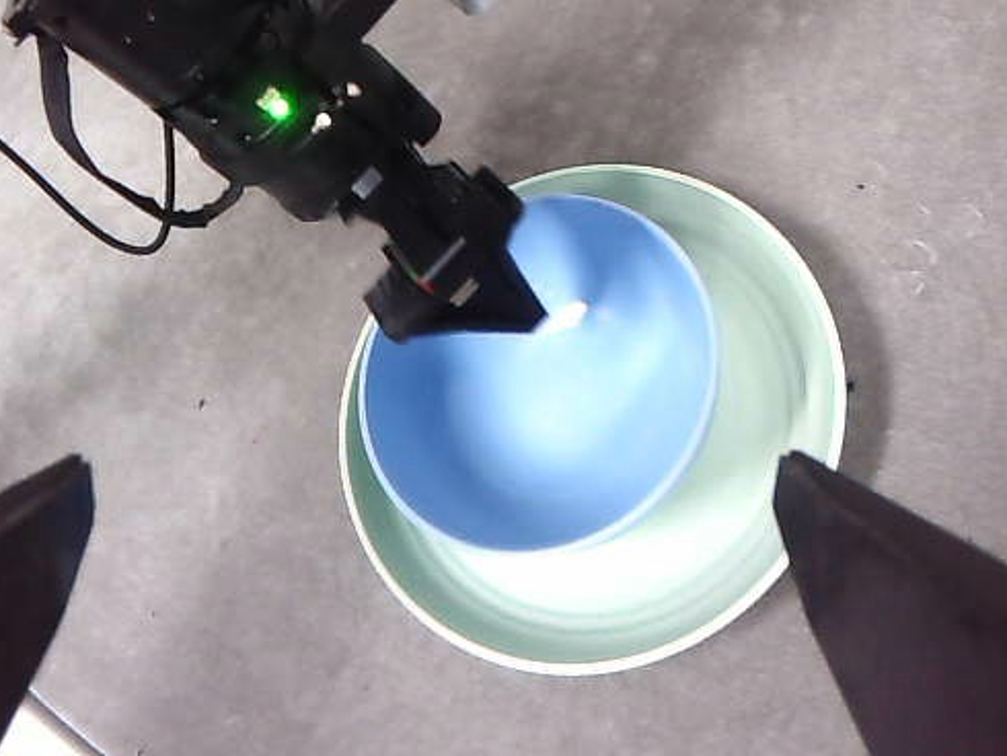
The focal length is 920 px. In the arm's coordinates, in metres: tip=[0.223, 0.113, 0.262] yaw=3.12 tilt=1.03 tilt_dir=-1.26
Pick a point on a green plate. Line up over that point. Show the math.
Green plate: at (625, 602)
Going straight down, the gripper lands at: (786, 710)
Offset right in the picture ≈ -0.048 m
Offset up in the picture ≈ 0.037 m
Picture right, in the arm's axes = (cos(yaw), sin(yaw)) = (cos(3.12), sin(3.12)) = (-1.000, 0.022)
Picture up, in the arm's axes = (-sin(yaw), cos(yaw)) = (-0.022, -1.000)
Move = offset right × picture right + offset up × picture up = -0.048 × (-1.000, 0.022) + 0.037 × (-0.022, -1.000) = (0.047, -0.038) m
Target = tip + move = (0.223, 0.113) + (0.047, -0.038) = (0.270, 0.075) m
Distance to move = √(0.047² + (-0.038)²) = 0.060 m
Lined up to begin with (within 0.02 m)? 0.060 ≥ 0.02, so no
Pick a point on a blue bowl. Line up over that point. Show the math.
Blue bowl: at (510, 442)
Going straight down, the gripper lands at: (786, 710)
Offset right in the picture ≈ -0.084 m
Offset up in the picture ≈ 0.098 m
Picture right, in the arm's axes = (cos(yaw), sin(yaw)) = (cos(3.12), sin(3.12)) = (-1.000, 0.022)
Picture up, in the arm's axes = (-sin(yaw), cos(yaw)) = (-0.022, -1.000)
Move = offset right × picture right + offset up × picture up = -0.084 × (-1.000, 0.022) + 0.098 × (-0.022, -1.000) = (0.082, -0.100) m
Target = tip + move = (0.223, 0.113) + (0.082, -0.100) = (0.305, 0.013) m
Distance to move = √(0.082² + (-0.100)²) = 0.129 m
Lined up to begin with (within 0.02 m)? 0.129 ≥ 0.02, so no
